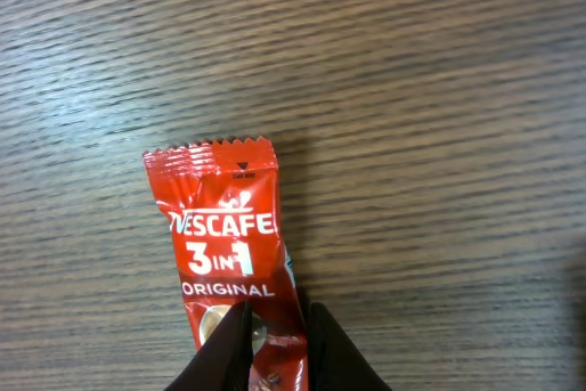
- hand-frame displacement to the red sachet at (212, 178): Left 1.5 cm, up 3.6 cm, forward 0.8 cm.
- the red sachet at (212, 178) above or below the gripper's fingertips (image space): Above.
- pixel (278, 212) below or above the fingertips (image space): Above.
